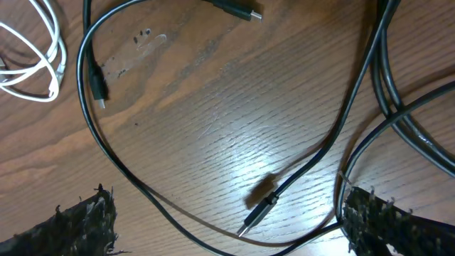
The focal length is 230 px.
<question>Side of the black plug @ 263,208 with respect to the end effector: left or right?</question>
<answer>Right.</answer>
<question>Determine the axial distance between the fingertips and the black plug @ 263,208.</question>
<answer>0.067 m.</answer>
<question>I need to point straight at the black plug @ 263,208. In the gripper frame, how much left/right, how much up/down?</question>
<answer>Right by 0.030 m; down by 0.063 m.</answer>
